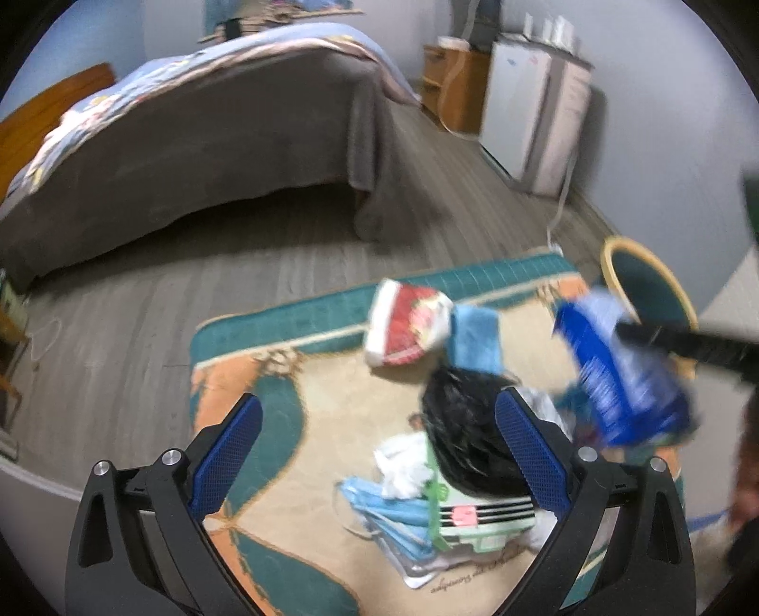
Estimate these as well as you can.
The red-and-white packet @ (x=408, y=327) measures 7.7 cm across.
The estimated distance from the white crumpled tissue @ (x=403, y=462) to the green-and-white striped packet @ (x=479, y=519) is 9.1 cm.
The vector from the light blue cloth @ (x=475, y=339) to the black plastic bag @ (x=467, y=427) has a length of 11.2 cm.
The camera sees the black plastic bag at a depth of 17.2 cm.
